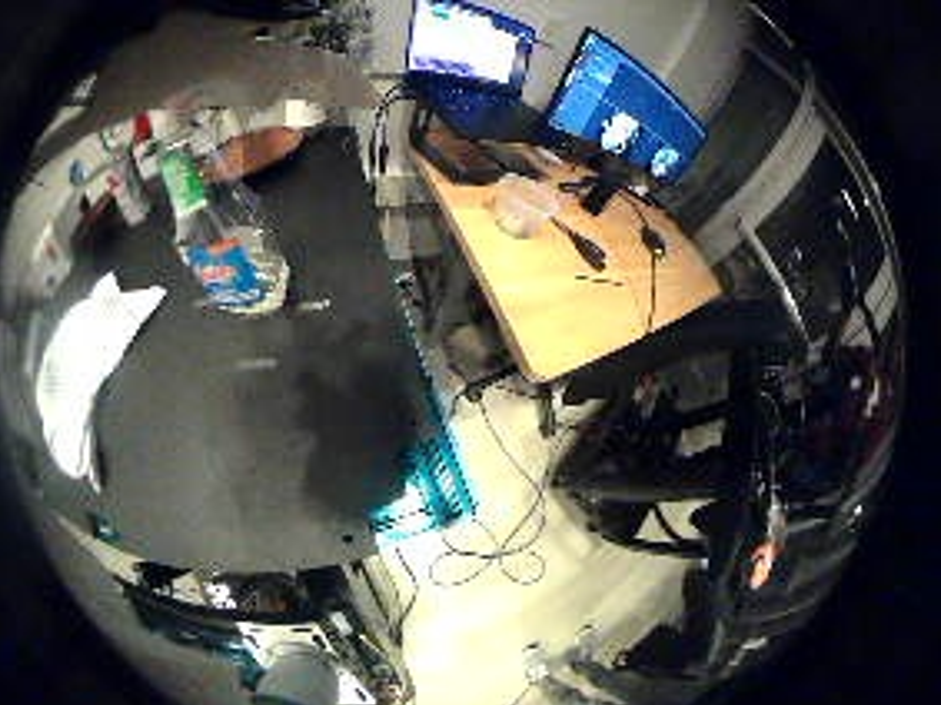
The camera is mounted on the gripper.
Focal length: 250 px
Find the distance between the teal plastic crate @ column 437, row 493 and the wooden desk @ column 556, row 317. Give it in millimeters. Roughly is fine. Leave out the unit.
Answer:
301
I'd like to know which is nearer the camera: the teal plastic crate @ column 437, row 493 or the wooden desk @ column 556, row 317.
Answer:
teal plastic crate
